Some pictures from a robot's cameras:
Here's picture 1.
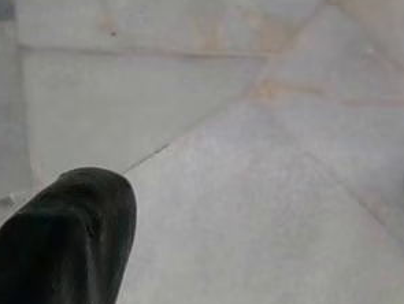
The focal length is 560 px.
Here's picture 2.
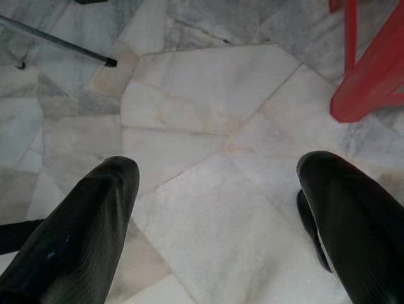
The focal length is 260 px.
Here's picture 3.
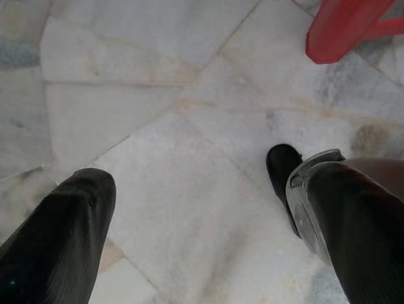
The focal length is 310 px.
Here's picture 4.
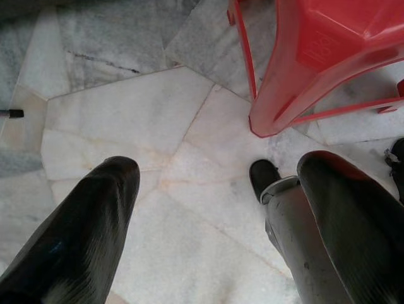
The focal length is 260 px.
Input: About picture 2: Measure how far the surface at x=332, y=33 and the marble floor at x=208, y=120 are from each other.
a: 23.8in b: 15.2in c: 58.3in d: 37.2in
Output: b
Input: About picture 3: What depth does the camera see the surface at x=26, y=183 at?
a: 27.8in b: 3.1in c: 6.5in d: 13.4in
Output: a
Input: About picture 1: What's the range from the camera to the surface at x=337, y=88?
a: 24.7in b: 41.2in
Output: a
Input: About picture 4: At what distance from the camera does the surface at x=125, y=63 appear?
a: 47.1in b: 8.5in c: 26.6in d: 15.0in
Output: c
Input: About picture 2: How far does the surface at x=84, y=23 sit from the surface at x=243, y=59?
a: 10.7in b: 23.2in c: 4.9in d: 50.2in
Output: b
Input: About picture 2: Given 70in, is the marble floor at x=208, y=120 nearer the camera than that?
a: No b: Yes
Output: b
